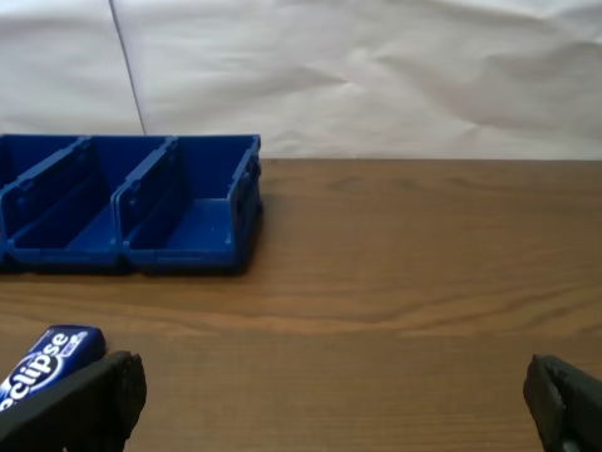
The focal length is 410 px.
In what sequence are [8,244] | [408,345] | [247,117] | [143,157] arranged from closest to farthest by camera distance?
[408,345] < [8,244] < [143,157] < [247,117]

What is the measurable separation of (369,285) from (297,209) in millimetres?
157

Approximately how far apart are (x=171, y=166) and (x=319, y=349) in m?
0.254

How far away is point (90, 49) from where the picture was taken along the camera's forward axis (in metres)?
0.531

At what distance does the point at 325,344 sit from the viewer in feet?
1.007

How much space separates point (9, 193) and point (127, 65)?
0.241 meters

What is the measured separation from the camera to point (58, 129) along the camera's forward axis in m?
0.598

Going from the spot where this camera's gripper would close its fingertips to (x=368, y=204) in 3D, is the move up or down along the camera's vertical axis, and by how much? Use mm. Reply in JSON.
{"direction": "up", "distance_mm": 58}

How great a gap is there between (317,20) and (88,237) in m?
0.355

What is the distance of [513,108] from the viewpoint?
1.764 ft

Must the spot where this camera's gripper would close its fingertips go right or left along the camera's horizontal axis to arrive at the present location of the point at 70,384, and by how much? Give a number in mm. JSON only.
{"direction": "left", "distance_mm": 51}

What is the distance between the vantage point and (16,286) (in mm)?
388

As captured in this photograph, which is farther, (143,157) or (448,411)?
(143,157)

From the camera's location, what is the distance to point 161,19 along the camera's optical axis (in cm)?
50.1

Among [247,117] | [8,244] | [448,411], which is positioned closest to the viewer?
[448,411]

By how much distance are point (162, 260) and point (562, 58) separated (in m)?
0.533

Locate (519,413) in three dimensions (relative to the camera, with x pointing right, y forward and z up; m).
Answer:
(0.139, 0.247, -0.120)

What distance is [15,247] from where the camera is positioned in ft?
1.245

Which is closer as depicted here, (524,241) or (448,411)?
(448,411)

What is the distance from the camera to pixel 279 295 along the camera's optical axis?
35.8cm

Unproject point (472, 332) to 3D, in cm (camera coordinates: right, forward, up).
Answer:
(13.4, 30.7, -8.3)

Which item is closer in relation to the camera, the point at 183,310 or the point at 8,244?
the point at 183,310

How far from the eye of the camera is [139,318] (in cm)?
34.4

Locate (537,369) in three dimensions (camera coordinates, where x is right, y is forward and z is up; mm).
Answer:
(56, 92, -34)

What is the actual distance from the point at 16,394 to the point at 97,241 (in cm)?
20.9

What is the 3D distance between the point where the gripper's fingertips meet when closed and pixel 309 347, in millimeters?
216

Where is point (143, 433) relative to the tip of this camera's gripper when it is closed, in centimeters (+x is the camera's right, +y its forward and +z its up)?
(-10.5, 15.9, -9.5)
